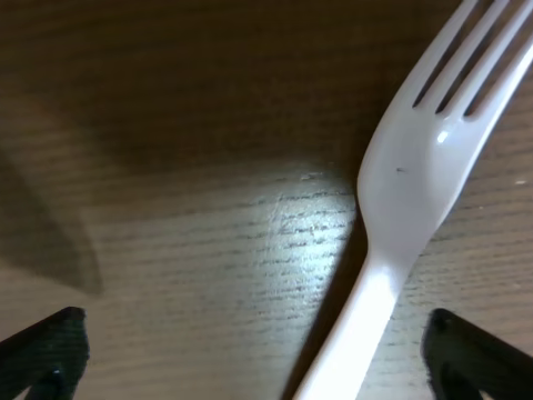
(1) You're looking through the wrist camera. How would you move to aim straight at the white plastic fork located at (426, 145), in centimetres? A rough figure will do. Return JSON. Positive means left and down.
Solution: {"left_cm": -4, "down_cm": -5}
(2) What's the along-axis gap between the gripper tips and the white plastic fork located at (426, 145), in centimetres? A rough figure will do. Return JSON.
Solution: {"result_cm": 1}
